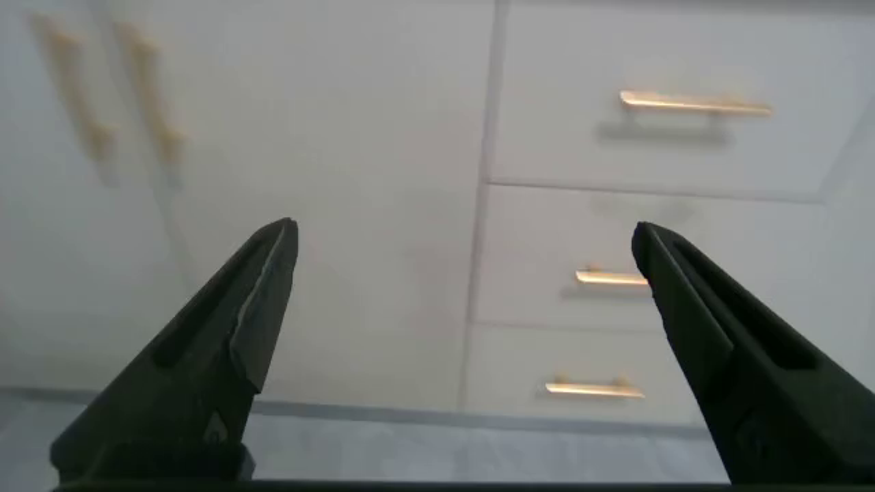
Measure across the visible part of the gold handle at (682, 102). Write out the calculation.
True span ≈ 18.8 cm
Edges: (619, 98), (772, 109)
Apparent span = √((772 - 619)² + (109 - 98)²) = 153 px
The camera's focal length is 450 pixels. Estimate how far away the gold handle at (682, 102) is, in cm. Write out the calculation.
Distance = focal length · true span / apparent span = 450 · 18.8 / 153 = 55.3 cm
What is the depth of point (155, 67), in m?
0.537
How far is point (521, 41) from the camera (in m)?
0.502
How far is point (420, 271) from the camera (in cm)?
69.8
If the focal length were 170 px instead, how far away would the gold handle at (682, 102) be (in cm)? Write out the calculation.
Distance = focal length · true span / apparent span = 170 · 18.8 / 153 = 20.9 cm
